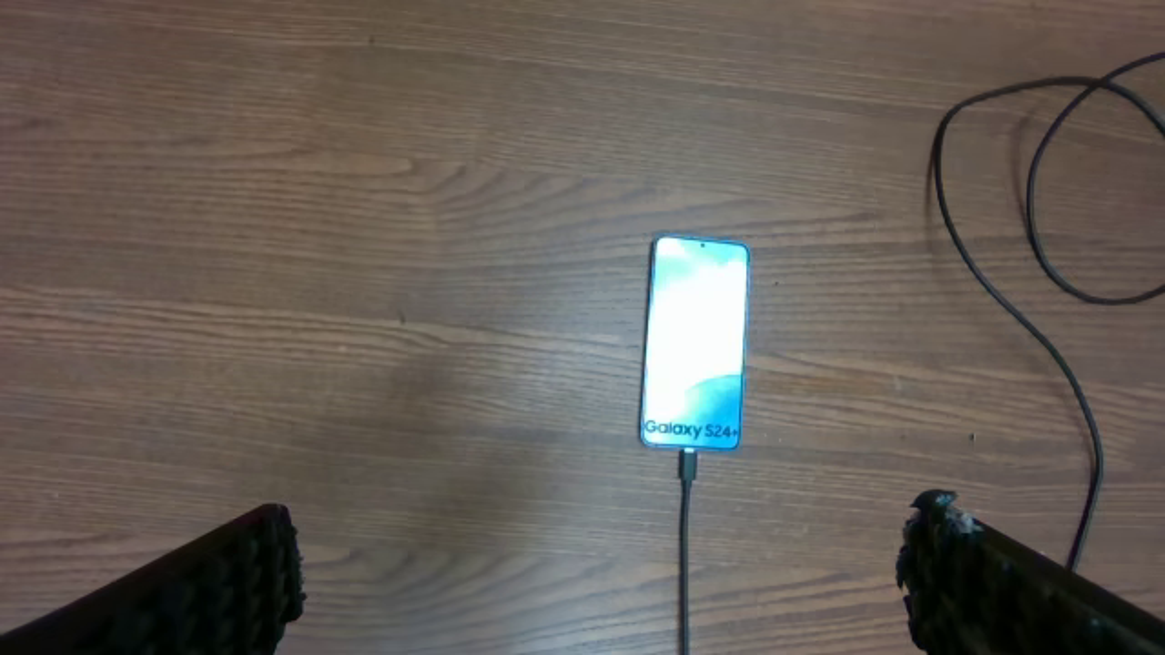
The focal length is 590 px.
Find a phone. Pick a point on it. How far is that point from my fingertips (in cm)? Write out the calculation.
Where the fingertips would meet: pixel (578, 538), depth: about 9.5 cm
Phone: pixel (698, 297), depth: about 44.8 cm
Ahead = object depth - fingertip depth = 44.8 - 9.5 = 35.3 cm
Right of the fingertips: about 8.7 cm
Down from the fingertips: about -5.7 cm
Total distance = sqrt(ahead^2 + right^2 + down^2) = sqrt(35.3^2 + 8.7^2 + (-5.7)^2) = 36.8 cm
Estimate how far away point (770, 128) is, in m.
0.477
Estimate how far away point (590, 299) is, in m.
0.448
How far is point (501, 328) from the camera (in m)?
0.439
